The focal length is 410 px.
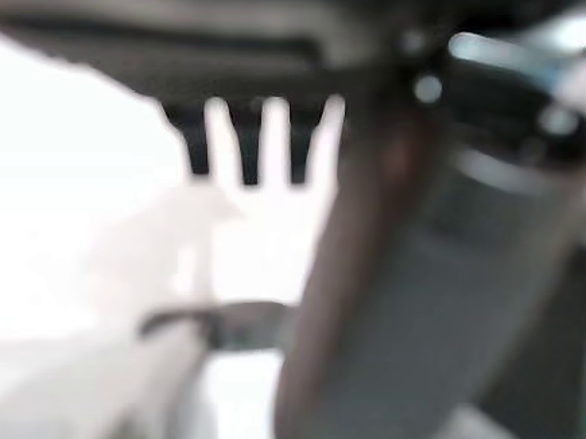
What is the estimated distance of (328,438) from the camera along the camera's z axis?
8.1 cm

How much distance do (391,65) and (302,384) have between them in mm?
57

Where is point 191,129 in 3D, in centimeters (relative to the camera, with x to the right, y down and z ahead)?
(-3.9, -3.4, 15.6)

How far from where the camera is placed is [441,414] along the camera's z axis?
66 millimetres

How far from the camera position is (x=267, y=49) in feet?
0.17

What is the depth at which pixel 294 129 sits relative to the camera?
0.15 meters

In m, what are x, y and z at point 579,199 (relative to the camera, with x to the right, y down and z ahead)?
(0.032, -0.002, 0.048)

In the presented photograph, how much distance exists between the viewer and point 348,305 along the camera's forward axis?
61mm

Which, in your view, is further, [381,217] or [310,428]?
[310,428]

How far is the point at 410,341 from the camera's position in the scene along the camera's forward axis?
0.194 ft

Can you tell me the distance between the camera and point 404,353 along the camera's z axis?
6.1 cm

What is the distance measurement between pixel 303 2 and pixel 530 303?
47 mm

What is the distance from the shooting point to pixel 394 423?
71 millimetres

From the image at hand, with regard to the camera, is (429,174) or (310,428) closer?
(429,174)

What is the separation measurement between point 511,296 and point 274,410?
0.190 feet

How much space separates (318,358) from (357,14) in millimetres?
53

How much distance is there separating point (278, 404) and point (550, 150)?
69 millimetres

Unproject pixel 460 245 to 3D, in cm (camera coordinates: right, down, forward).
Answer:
(2.0, 0.3, 5.0)

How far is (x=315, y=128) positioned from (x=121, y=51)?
0.10 metres

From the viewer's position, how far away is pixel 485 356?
0.06 metres
